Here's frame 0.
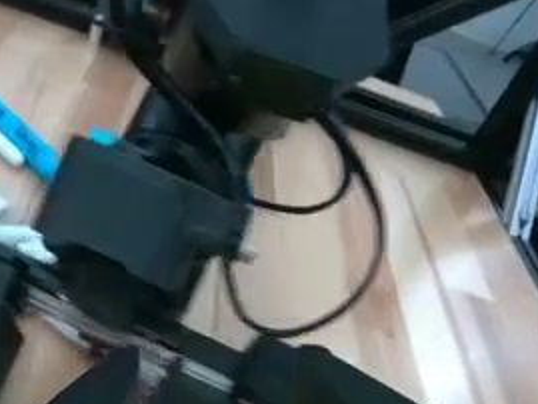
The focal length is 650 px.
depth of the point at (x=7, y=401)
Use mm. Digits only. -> 262
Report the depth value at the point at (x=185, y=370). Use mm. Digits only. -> 227
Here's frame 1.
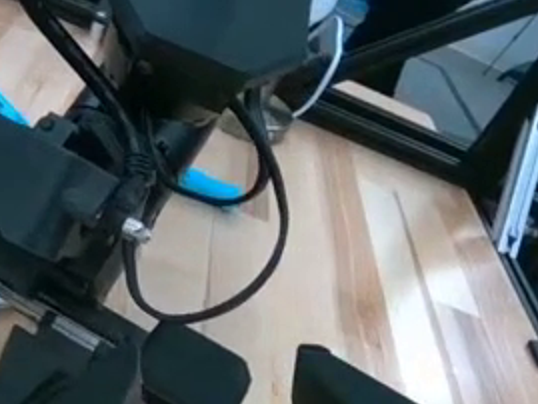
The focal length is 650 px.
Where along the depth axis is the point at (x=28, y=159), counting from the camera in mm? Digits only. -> 183
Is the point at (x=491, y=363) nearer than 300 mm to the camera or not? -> No.
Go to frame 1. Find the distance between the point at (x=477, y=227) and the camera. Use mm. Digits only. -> 655
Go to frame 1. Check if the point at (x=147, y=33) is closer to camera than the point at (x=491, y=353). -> Yes.
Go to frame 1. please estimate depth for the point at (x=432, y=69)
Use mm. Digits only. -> 3990
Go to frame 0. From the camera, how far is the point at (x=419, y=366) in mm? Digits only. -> 408
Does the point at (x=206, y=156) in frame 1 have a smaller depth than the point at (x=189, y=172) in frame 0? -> No.
